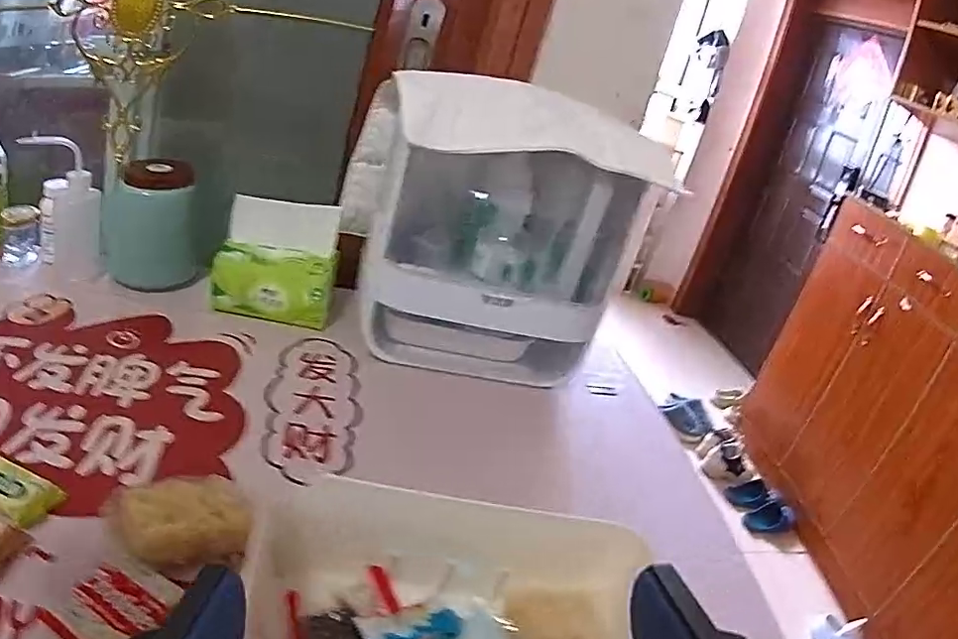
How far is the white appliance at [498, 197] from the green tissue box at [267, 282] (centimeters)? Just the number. 25.6
